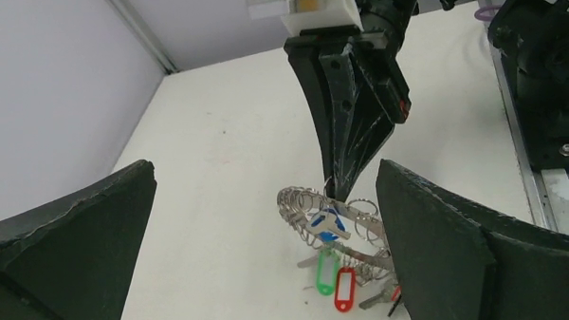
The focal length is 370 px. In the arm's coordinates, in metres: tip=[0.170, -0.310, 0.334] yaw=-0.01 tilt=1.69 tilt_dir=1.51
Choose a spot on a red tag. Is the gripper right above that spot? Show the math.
Red tag: at (346, 275)
Where the gripper would land: below the picture
Error right in the picture ≈ -0.050 m
Error up in the picture ≈ 0.094 m
Picture right, in the arm's axes = (cos(yaw), sin(yaw)) = (cos(-0.01), sin(-0.01)) = (1.000, -0.010)
Picture up, in the arm's axes = (-sin(yaw), cos(yaw)) = (0.010, 1.000)
Move = error right × picture right + error up × picture up = -0.050 × (1.000, -0.010) + 0.094 × (0.010, 1.000) = (-0.049, 0.095) m
Target = tip + move = (0.170, -0.310) + (-0.049, 0.095) = (0.121, -0.215) m
Length of the move = √((-0.049)² + 0.095²) = 0.107 m
Lined up (within 0.02 m)? 0.107 ≥ 0.02, so no
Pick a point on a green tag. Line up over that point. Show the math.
Green tag: at (327, 258)
Where the gripper would land: below the picture
Error right in the picture ≈ -0.069 m
Error up in the picture ≈ 0.117 m
Picture right, in the arm's axes = (cos(yaw), sin(yaw)) = (cos(-0.01), sin(-0.01)) = (1.000, -0.010)
Picture up, in the arm's axes = (-sin(yaw), cos(yaw)) = (0.010, 1.000)
Move = error right × picture right + error up × picture up = -0.069 × (1.000, -0.010) + 0.117 × (0.010, 1.000) = (-0.068, 0.118) m
Target = tip + move = (0.170, -0.310) + (-0.068, 0.118) = (0.102, -0.192) m
Length of the move = √((-0.068)² + 0.118²) = 0.136 m
Already lined up (within 0.02 m)? 0.136 ≥ 0.02, so no
